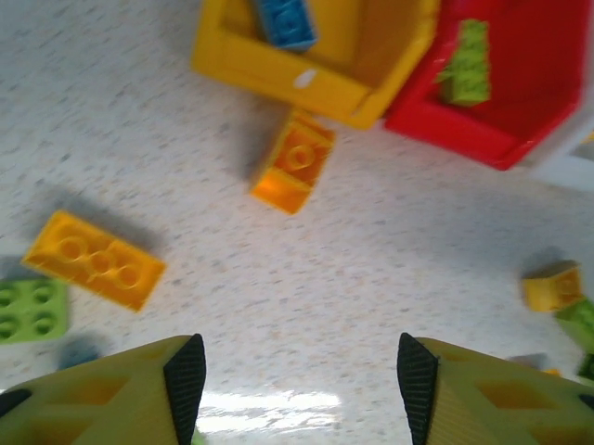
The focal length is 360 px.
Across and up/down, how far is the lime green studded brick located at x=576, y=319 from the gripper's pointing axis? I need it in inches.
right: 10.2 inches, down: 6.4 inches
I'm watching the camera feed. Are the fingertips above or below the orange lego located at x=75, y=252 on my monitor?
below
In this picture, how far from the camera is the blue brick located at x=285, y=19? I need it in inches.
8.9 inches
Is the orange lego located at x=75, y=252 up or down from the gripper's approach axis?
down
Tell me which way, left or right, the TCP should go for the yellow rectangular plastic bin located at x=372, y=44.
right
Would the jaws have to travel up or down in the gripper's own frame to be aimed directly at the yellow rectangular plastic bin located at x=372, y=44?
up
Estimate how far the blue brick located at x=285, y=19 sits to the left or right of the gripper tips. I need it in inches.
left: 0.5 inches
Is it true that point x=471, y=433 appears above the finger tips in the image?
no
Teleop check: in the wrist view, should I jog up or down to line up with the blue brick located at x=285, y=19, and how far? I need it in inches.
up: 3.3 inches
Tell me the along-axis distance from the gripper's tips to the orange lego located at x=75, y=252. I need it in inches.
3.7 inches
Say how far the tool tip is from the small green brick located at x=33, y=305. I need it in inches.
6.5 inches
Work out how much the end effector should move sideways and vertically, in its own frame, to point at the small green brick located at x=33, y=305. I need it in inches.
left: 5.4 inches, down: 1.9 inches
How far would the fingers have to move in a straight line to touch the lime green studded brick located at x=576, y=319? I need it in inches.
14.3 inches
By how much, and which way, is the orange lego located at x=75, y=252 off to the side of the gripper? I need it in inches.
left: 4.8 inches
